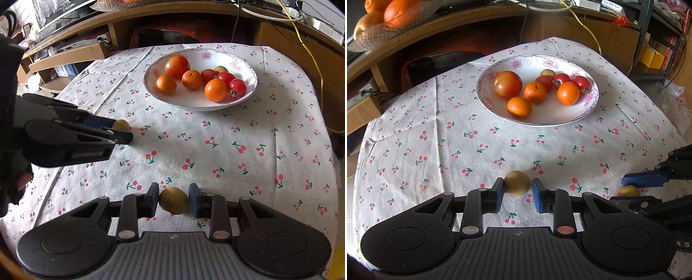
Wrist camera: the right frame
How wide must the gripper open to fit around the large tomato at [508, 84]? (in cm) Number only.

4

Looking at this photo, what's the depth of the brown kiwi at [517, 183]? (in cm) Number only.

14

